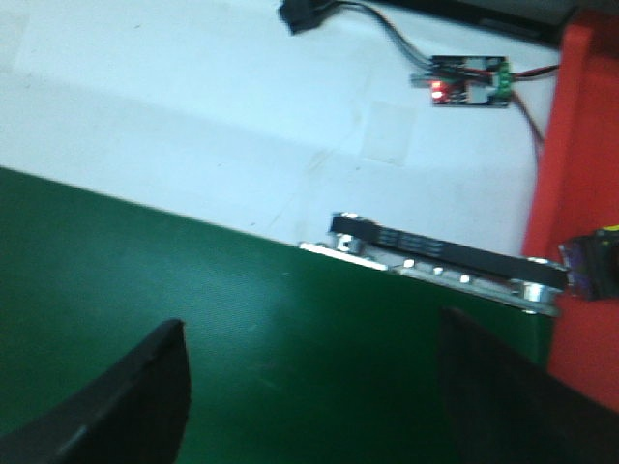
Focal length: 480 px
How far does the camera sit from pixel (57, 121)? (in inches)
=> Its depth is about 12.9 in.
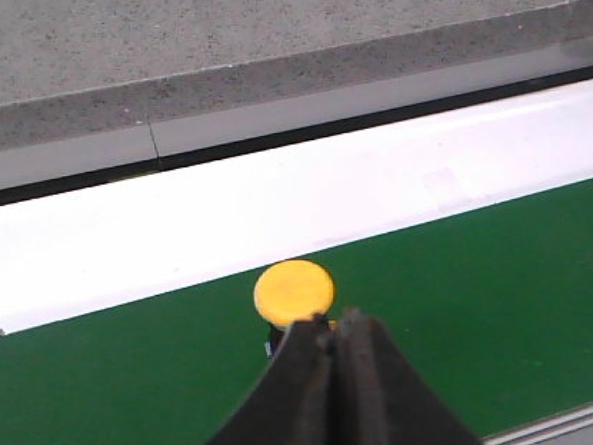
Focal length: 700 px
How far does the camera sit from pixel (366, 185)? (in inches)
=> Its depth is about 22.9 in.
